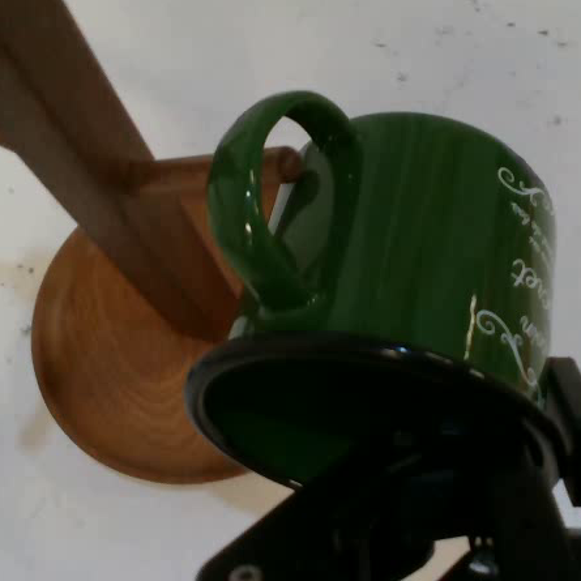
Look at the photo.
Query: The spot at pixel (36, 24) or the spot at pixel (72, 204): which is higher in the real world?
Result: the spot at pixel (36, 24)
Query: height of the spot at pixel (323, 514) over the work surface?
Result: 21.7cm
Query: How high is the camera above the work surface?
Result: 34.0cm
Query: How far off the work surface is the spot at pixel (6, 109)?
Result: 18.9cm
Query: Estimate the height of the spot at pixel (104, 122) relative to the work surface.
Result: 17.3cm
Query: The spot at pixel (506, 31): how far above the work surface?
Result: 0.0cm
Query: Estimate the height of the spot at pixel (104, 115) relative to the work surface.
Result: 17.4cm
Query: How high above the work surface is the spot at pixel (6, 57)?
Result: 20.8cm
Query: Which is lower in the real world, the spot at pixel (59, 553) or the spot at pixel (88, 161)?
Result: the spot at pixel (59, 553)
